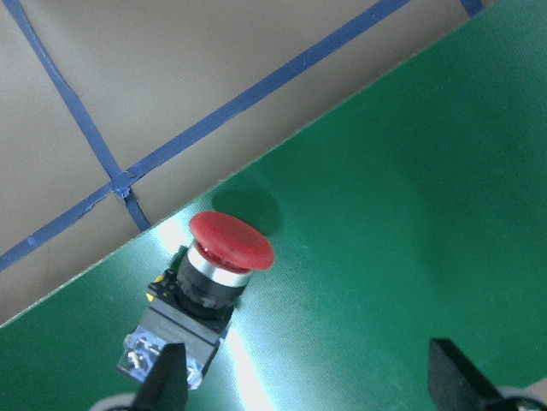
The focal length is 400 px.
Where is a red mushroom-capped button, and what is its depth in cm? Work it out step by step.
Position in the image: (225, 237)
Opposite edges: (192, 231), (272, 251)
Span in pixels = sqrt((272 - 192)^2 + (251 - 231)^2) = 82 px
Physical span: about 3.6 cm
Distance from the camera = focal length * physical span / span in pixels = 400 * 3.6 / 82 = 17.6 cm
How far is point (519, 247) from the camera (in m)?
0.174
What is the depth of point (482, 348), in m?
0.178
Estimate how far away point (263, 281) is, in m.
0.190
